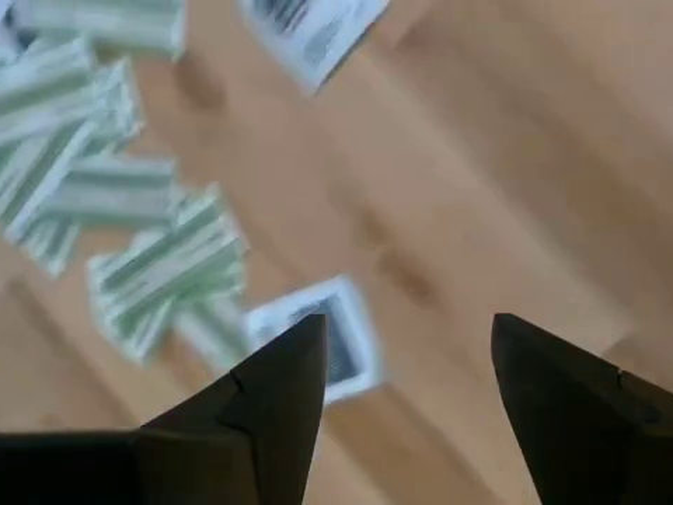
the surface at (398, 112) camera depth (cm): 18.2
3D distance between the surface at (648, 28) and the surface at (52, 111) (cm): 27.1
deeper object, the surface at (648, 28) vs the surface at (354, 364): surface at (354, 364)
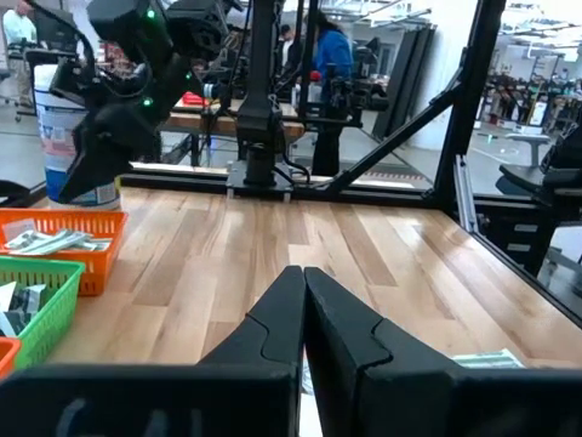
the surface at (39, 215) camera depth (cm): 45.0
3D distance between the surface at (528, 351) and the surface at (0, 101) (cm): 604.9
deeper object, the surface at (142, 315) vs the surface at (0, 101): surface at (0, 101)
